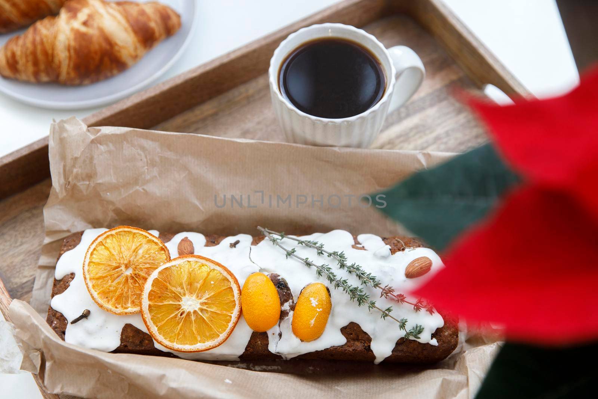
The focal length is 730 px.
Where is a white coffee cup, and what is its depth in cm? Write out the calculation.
Position in the image: (358, 123)
Edge pixels: (275, 111), (422, 65)
Size in pixels = √((422 - 275)² + (111 - 65)²) = 154 px
Actual size ≈ 10.7 cm
Distance from the camera = focal length · actual size / size in pixels = 730 · 10.7 / 154 = 50.7 cm
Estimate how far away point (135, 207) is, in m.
0.54
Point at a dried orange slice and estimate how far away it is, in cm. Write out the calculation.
Position in the image: (191, 304)
Edge pixels: (143, 318), (240, 289)
Size in pixels = √((240 - 143)² + (318 - 289)²) = 101 px
Actual size ≈ 6.7 cm
Distance from the camera = focal length · actual size / size in pixels = 730 · 6.7 / 101 = 48.4 cm
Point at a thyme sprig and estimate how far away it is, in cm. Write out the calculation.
Position in the image: (358, 272)
Edge pixels: (258, 227), (433, 312)
Size in pixels = √((433 - 258)² + (312 - 227)²) = 195 px
Actual size ≈ 13.0 cm
Distance from the camera = focal length · actual size / size in pixels = 730 · 13.0 / 195 = 48.7 cm
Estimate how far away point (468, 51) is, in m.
0.57
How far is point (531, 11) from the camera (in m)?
0.64
